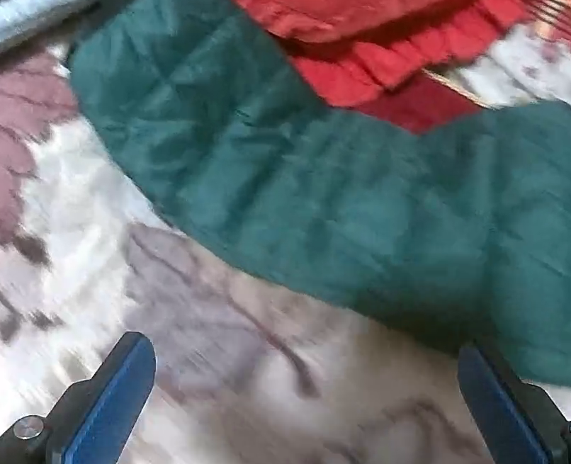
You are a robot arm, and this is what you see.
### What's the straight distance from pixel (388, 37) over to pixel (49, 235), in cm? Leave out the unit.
28.3

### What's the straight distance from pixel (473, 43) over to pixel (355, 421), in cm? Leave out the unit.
31.6

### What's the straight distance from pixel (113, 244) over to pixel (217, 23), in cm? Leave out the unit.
15.3

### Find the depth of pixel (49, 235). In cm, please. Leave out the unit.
22.6

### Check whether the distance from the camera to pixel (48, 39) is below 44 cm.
yes

